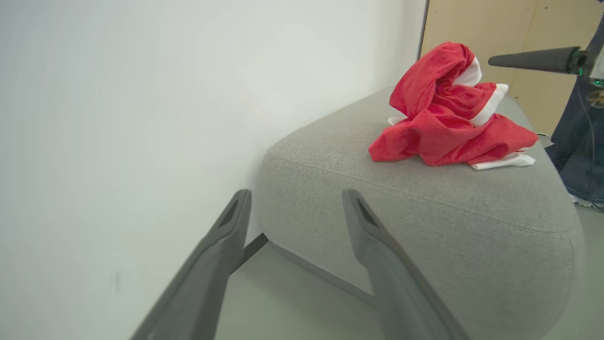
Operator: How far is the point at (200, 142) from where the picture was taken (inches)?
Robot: approximately 16.2 inches
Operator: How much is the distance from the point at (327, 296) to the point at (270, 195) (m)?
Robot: approximately 0.270 meters
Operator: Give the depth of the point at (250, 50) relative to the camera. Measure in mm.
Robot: approximately 440 millimeters
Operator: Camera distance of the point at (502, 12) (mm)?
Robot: approximately 1070 millimeters
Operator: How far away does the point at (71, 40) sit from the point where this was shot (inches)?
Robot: approximately 9.5 inches
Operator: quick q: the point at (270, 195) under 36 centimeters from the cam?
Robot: no
